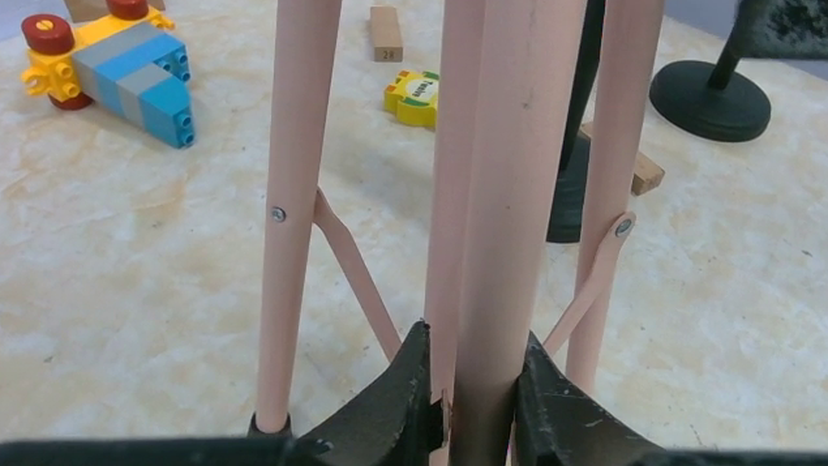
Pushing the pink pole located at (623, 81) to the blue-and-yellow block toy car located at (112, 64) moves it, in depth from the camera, farther
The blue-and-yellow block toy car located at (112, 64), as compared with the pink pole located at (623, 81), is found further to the left in the image.
